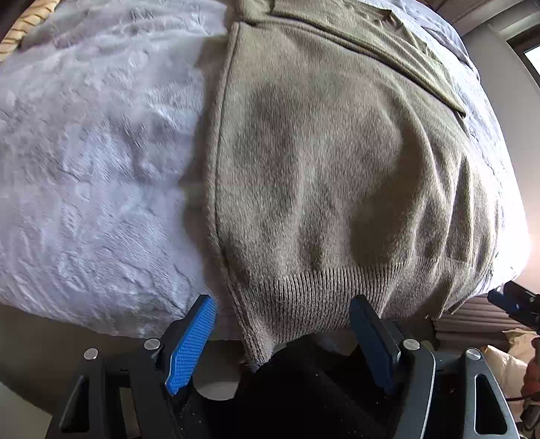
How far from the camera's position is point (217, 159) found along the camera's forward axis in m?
0.136

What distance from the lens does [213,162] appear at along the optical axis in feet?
0.439

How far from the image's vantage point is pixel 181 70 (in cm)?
14.7

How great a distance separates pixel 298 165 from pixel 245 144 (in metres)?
0.037

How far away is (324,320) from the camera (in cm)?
13.6

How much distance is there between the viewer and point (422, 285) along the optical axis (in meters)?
0.157

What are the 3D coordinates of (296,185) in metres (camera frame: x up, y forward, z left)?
(0.021, 0.144, -0.016)

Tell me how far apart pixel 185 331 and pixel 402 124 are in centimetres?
23.0

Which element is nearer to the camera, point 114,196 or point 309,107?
point 114,196

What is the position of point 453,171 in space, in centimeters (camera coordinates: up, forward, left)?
(5.3, 17.2, -18.3)

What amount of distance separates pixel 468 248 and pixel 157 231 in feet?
0.907

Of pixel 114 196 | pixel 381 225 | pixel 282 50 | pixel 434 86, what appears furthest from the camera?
pixel 434 86

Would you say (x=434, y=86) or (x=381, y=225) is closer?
(x=381, y=225)

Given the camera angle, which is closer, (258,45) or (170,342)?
(170,342)

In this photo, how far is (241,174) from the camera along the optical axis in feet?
0.450

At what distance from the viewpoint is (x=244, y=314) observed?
126 mm

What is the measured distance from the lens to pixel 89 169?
0.114 meters

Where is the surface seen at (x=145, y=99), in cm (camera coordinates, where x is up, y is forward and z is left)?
(8.9, 13.3, 9.2)

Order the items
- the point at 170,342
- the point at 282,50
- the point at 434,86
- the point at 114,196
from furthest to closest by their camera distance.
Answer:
the point at 434,86 > the point at 282,50 > the point at 114,196 > the point at 170,342

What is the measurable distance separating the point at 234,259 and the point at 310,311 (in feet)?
0.188

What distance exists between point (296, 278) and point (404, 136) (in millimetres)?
159

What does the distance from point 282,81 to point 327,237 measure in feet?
0.424

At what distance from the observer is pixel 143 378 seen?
51 mm
